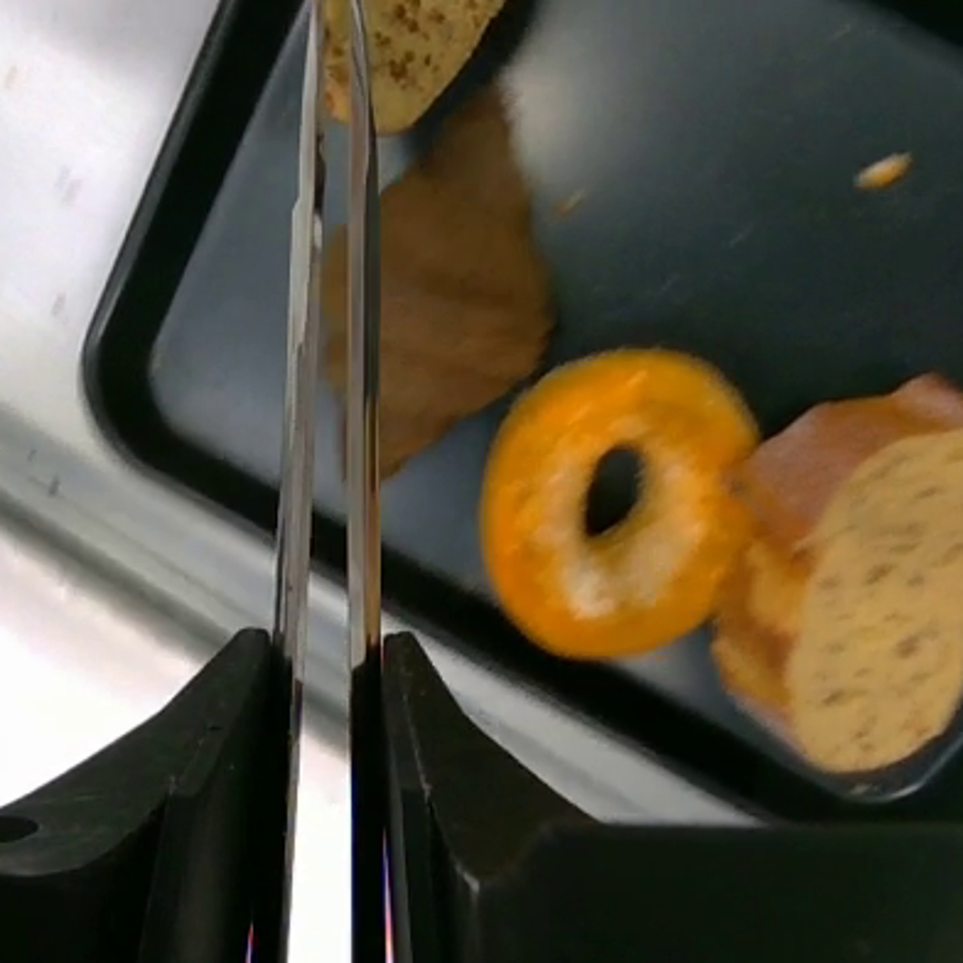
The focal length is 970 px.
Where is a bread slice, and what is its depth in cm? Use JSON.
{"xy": [858, 605], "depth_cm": 27.6}
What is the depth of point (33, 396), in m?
0.35
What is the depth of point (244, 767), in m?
0.12
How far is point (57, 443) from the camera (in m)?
0.36
